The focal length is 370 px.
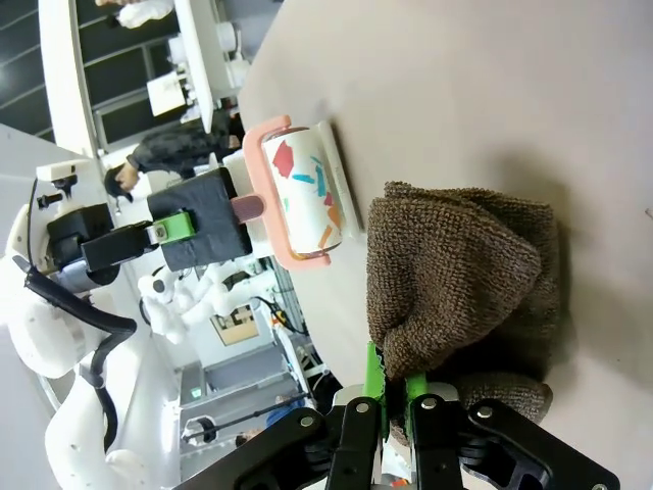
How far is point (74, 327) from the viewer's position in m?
0.34

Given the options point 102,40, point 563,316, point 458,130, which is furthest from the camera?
point 102,40

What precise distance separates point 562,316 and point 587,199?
0.06 metres

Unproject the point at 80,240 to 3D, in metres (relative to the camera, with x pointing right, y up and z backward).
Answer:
(-0.242, 0.016, -0.321)

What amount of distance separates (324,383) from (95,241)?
223.2cm

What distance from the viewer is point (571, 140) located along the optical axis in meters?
0.11

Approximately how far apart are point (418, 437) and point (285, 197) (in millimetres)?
241

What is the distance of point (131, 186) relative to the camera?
6.855ft

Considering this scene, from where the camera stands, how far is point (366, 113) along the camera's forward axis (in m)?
0.25

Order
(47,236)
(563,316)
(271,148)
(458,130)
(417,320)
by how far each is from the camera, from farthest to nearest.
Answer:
1. (47,236)
2. (271,148)
3. (458,130)
4. (563,316)
5. (417,320)

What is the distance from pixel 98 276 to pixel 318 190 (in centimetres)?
23.1

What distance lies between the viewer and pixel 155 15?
12.651 feet

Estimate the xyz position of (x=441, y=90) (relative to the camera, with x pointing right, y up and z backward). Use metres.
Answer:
(0.061, 0.084, -0.170)

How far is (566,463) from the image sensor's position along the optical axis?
0.06 m

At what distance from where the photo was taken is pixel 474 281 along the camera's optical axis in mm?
103

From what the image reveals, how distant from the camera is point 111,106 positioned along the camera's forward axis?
4986 millimetres

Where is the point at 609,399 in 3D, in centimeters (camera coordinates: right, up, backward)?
(12.6, -6.3, -11.9)

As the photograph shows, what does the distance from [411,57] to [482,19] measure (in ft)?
0.20

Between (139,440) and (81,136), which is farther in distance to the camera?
(81,136)

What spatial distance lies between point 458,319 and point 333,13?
0.795 ft

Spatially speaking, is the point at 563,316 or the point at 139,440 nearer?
the point at 563,316

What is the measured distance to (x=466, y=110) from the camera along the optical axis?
0.16 meters

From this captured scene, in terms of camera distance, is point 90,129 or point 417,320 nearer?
point 417,320
